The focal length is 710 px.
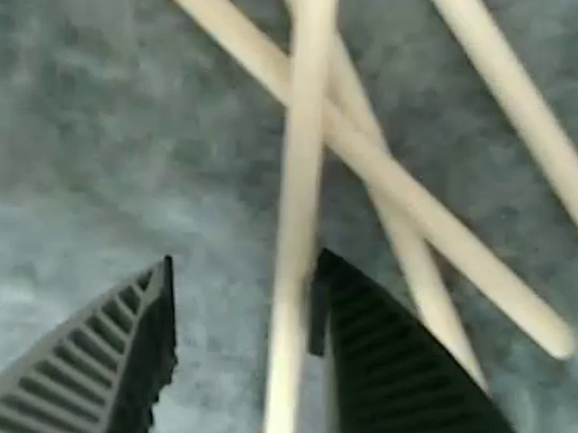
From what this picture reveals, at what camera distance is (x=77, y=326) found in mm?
105

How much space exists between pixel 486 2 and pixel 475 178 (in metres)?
0.031

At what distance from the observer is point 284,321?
0.141m

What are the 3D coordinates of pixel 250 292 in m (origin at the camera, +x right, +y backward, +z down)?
(-0.008, -0.142, 0.015)

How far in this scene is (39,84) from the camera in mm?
122

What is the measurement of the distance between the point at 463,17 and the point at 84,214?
3.01 inches

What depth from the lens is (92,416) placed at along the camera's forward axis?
9.1 cm

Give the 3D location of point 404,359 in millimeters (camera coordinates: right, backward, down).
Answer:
(16, -102, 20)

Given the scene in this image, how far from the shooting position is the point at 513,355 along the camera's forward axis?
14.5 centimetres

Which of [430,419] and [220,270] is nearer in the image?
[430,419]

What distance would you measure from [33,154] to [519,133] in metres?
0.087

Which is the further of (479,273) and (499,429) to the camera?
(479,273)

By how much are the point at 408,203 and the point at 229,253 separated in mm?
36

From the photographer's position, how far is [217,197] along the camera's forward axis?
0.132 metres

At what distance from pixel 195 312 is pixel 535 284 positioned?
0.065 metres

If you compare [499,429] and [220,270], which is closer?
[499,429]

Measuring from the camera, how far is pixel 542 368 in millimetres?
147

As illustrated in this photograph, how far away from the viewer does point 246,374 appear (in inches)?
5.92

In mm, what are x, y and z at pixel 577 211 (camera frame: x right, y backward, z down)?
(51, -130, -1)

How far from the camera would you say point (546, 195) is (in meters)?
0.131

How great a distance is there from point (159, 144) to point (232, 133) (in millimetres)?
14
